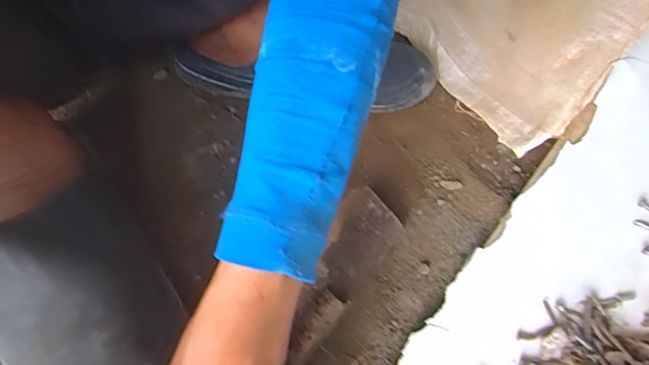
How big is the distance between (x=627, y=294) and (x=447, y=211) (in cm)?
15.4

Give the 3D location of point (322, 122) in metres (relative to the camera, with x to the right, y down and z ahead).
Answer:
(0.000, -0.030, 0.211)

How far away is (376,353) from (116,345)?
0.577 feet

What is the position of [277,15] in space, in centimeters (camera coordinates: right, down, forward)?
(-2.5, -9.1, 23.0)

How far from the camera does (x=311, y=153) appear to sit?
21.1 centimetres

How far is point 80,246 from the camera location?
31.8cm

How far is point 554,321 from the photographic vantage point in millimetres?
312

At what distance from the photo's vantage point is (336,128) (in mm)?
213

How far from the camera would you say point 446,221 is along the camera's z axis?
37.5 cm

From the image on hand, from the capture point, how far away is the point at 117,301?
31.0 cm

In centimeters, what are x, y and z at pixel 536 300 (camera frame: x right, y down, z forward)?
(16.5, 9.1, 32.0)

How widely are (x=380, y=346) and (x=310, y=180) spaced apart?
0.18 metres

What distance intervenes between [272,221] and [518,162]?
1.024ft

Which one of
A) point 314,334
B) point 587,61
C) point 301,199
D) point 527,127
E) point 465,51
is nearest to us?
point 301,199

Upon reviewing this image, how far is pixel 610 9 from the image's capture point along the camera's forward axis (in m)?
0.38

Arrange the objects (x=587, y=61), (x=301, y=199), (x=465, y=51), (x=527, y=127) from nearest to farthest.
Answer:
(x=301, y=199), (x=587, y=61), (x=527, y=127), (x=465, y=51)

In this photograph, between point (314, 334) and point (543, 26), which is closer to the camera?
point (314, 334)

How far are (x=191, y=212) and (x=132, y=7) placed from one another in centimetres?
16.9

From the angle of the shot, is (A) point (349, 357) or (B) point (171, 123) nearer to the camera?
(A) point (349, 357)

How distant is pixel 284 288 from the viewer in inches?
8.27

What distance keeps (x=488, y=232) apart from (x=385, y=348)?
0.435ft

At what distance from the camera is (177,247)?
36.9cm
